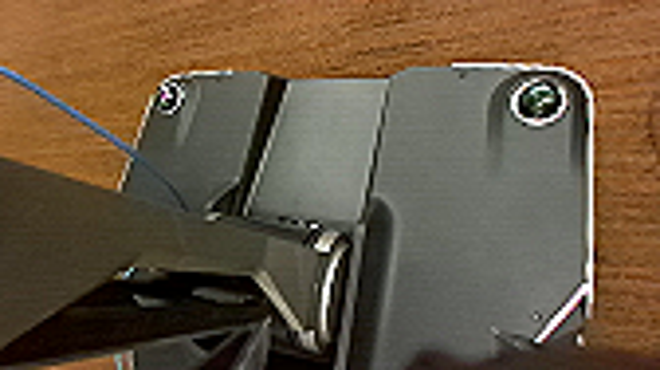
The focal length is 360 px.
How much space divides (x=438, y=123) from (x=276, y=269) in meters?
0.26

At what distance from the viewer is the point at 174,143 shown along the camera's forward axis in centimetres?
56.4

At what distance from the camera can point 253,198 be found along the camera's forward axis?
1.661 ft

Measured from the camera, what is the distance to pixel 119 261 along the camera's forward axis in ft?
0.65

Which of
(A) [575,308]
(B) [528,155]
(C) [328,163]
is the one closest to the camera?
(A) [575,308]

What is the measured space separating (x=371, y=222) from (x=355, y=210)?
0.118ft

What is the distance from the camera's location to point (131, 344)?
7.44 inches

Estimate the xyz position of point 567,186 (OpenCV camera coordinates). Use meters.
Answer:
(0.253, 0.002, 0.376)

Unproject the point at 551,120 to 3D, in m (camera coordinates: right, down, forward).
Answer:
(0.246, -0.072, 0.391)

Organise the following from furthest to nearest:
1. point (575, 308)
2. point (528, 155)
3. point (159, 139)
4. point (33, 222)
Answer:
point (159, 139), point (528, 155), point (575, 308), point (33, 222)

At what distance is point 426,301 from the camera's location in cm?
39.2

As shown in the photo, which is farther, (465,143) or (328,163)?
(328,163)

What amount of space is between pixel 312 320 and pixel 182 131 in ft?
1.25

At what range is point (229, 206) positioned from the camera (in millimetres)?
496

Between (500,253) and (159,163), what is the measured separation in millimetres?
502

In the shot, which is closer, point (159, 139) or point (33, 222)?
point (33, 222)

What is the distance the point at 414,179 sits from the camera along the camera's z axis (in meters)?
0.42

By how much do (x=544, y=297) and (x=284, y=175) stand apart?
345 millimetres

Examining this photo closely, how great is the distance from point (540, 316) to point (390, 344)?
0.509 feet

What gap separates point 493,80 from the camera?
1.417ft

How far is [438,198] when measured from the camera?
41.1 cm

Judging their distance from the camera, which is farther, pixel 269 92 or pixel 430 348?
pixel 269 92

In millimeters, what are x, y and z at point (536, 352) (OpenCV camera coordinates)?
(49, 40, 84)
